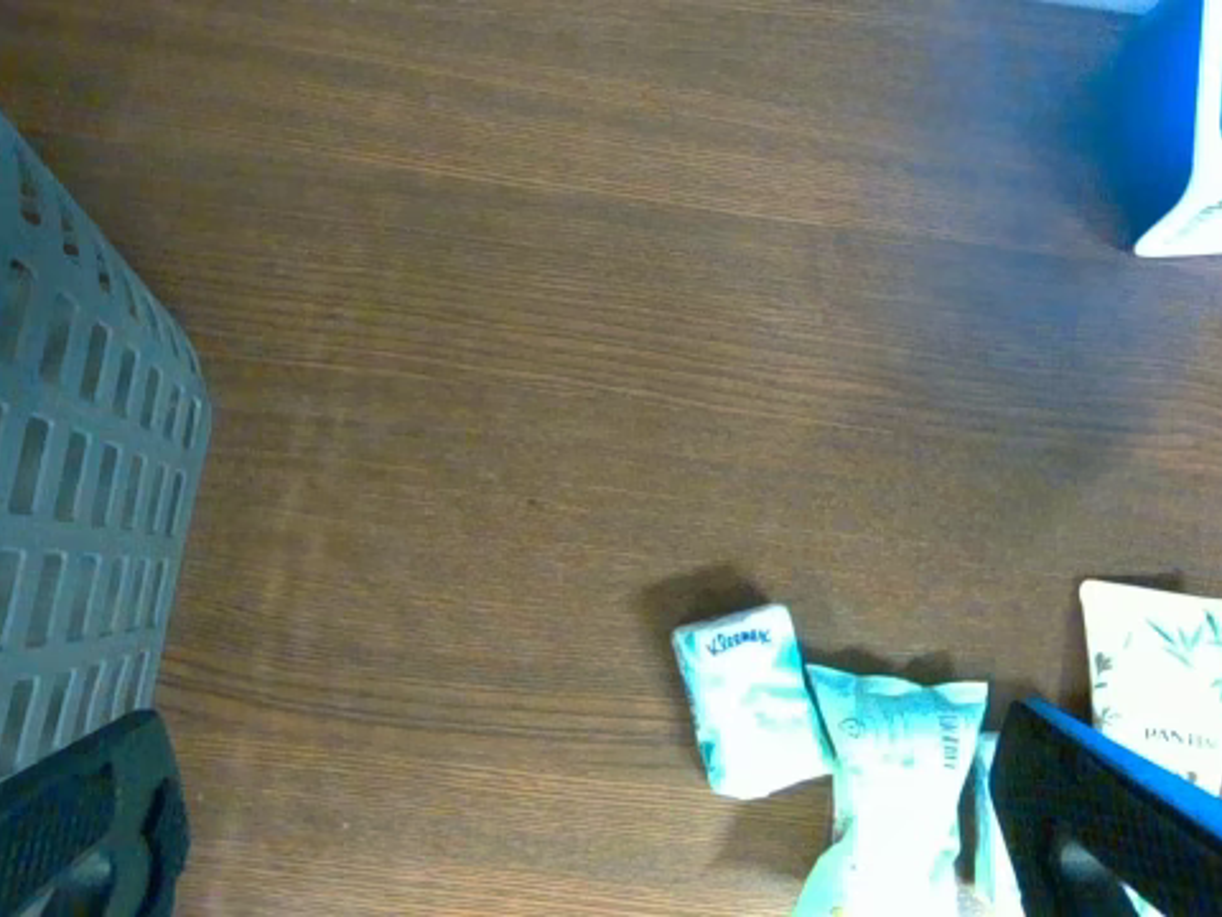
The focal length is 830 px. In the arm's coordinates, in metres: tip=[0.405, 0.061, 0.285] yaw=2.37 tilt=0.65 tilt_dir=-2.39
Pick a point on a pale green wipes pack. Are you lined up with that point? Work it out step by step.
Pale green wipes pack: pixel (902, 727)
Going straight down, the gripper lands at: (561, 653)
Offset right in the image ≈ 0.146 m
Offset up in the image ≈ -0.028 m
Image right, in the arm's axes = (cos(yaw), sin(yaw)) = (cos(2.37), sin(2.37)) = (-0.717, 0.697)
Image up, in the arm's axes = (-sin(yaw), cos(yaw)) = (-0.697, -0.717)
Move = offset right × image right + offset up × image up = 0.146 × (-0.717, 0.697) + (-0.028) × (-0.697, -0.717) = (-0.085, 0.122) m
Goal = tip + move = (0.405, 0.061) + (-0.085, 0.122) = (0.320, 0.183) m
Length of the move = √((-0.085)² + 0.122²) = 0.149 m
Lined up (within 0.02 m)? 0.149 ≥ 0.02, so no
